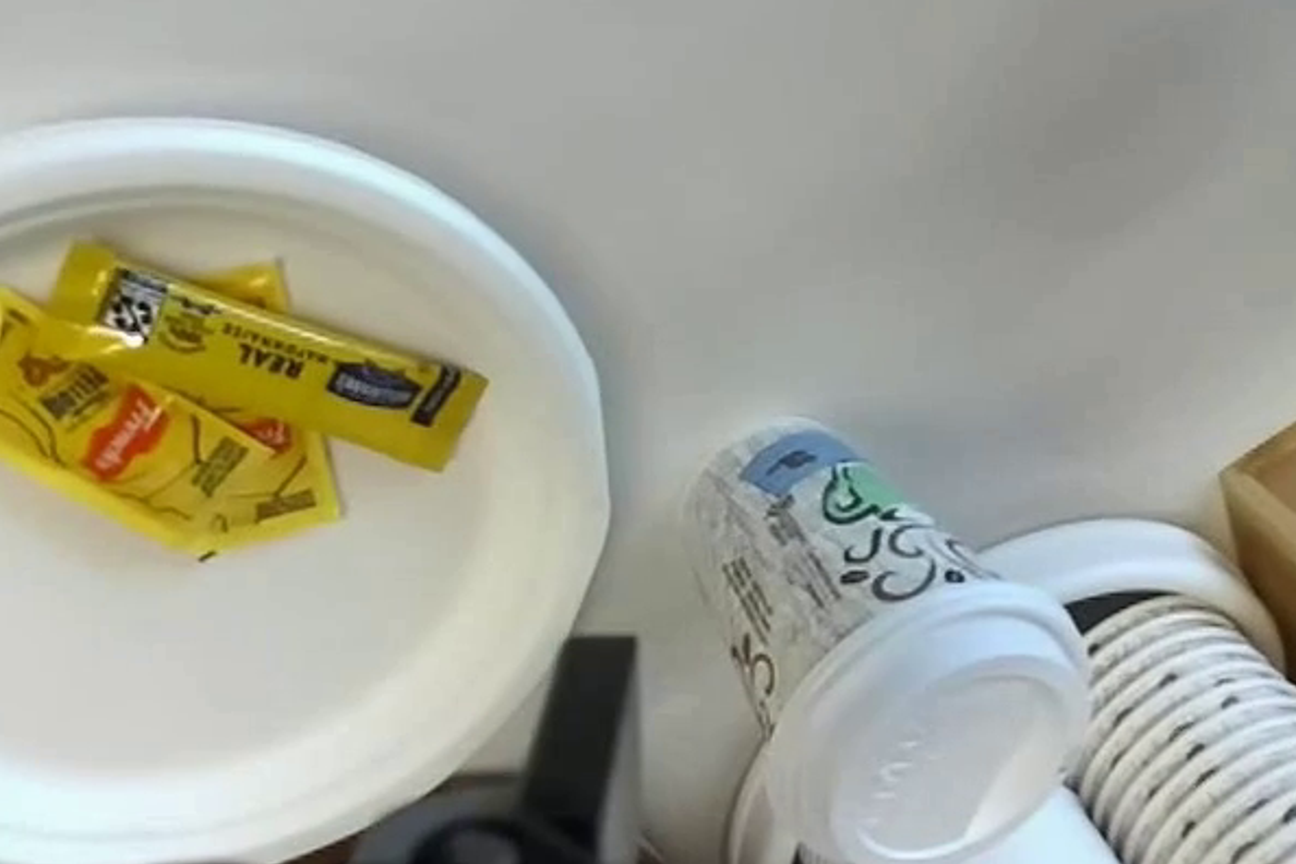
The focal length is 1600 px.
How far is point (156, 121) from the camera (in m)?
0.344
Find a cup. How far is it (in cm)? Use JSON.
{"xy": [904, 660], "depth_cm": 38.6}
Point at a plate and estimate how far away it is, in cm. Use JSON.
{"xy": [62, 708], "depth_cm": 42.9}
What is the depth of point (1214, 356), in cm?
54.3
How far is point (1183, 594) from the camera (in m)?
0.558
